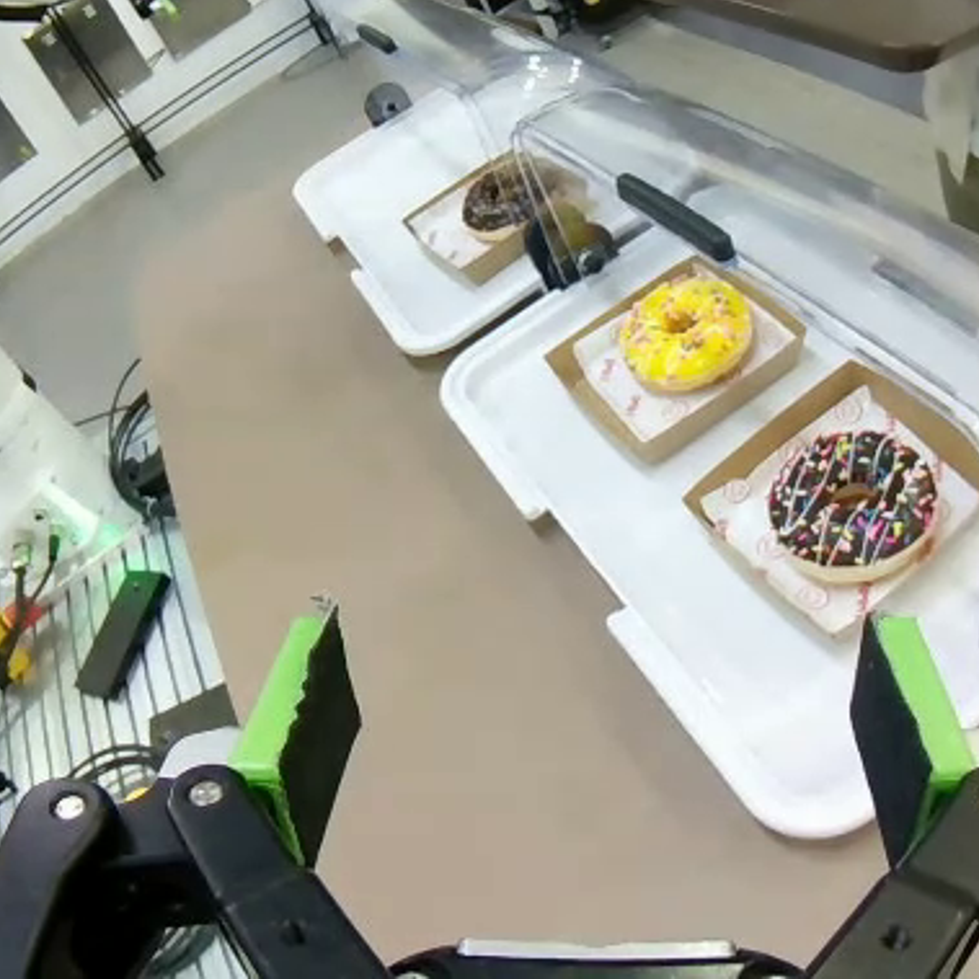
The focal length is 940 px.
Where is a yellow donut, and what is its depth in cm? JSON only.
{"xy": [688, 334], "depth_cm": 63.4}
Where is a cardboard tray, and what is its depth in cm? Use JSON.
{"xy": [561, 357], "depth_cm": 67.2}
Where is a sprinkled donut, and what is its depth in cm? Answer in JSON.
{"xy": [853, 502], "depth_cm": 48.8}
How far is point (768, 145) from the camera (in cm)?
50.5
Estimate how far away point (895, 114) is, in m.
2.255
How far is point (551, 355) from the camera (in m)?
0.674
